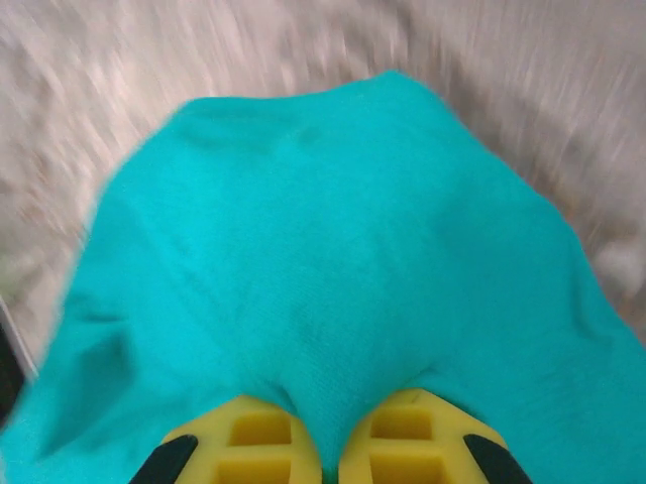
Give me the depth of the point at x=311, y=79.
[A] 24 centimeters
[B] 68 centimeters
[C] 48 centimeters
[D] 34 centimeters

A

Which of these two is further from the camera: the point at x=223, y=22, the point at x=612, y=386?
[A] the point at x=223, y=22
[B] the point at x=612, y=386

A

How far into the scene is the point at x=321, y=36, counting from the camera?
[A] 24 centimeters
[B] 17 centimeters

A

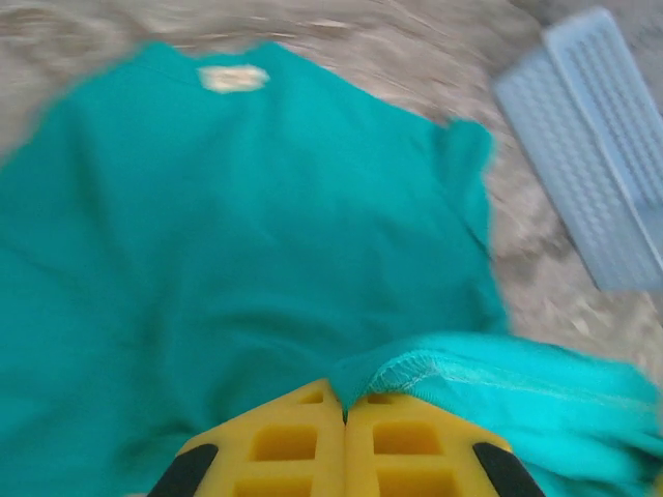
Give me the depth of the point at x=545, y=320.
[A] 22 centimeters
[B] 45 centimeters

B

Which of these two is further from the camera: the point at x=233, y=301, the point at x=520, y=25?
[A] the point at x=233, y=301
[B] the point at x=520, y=25

B

How far into the scene is the point at x=359, y=23, counting from the camera?
[A] 40 centimeters
[B] 26 centimeters
[C] 17 centimeters
[D] 61 centimeters

A

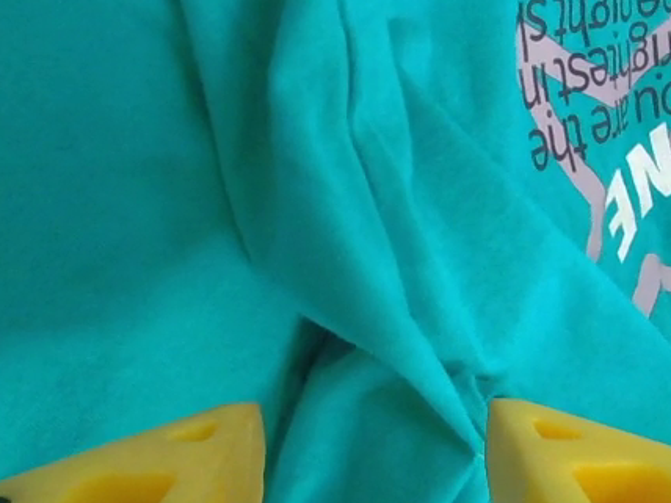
Give me the depth of the point at x=157, y=463.
[A] 4 centimeters
[B] 2 centimeters
[C] 7 centimeters

C

Which of these two is further from the camera: the point at x=582, y=466, the point at x=152, y=378?
[A] the point at x=582, y=466
[B] the point at x=152, y=378

B

How far into the scene is the point at x=87, y=481, counting from the camera?
[A] 4 centimeters
[B] 7 centimeters

B

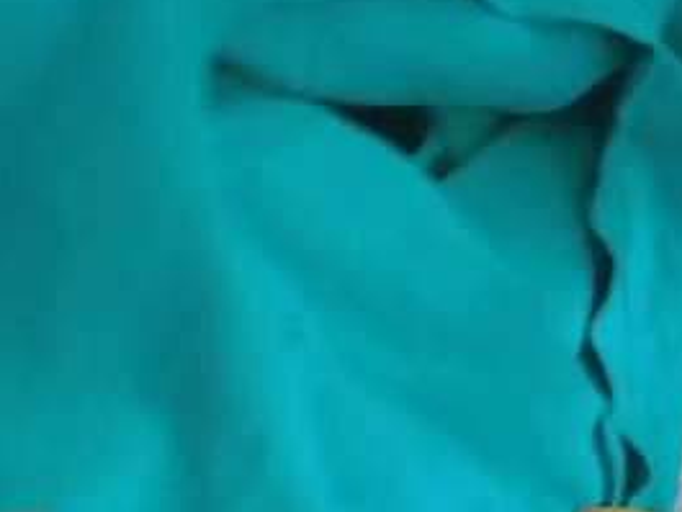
Give me the depth of the point at x=122, y=165.
[A] 25 centimeters
[B] 14 centimeters
[C] 46 centimeters
[D] 8 centimeters

B

Which of these two is further from the camera: the point at x=418, y=81, the point at x=281, y=248?
[A] the point at x=281, y=248
[B] the point at x=418, y=81

B

How far into the scene is the point at x=96, y=484, counting from the camera?
[A] 15 centimeters
[B] 8 centimeters

A

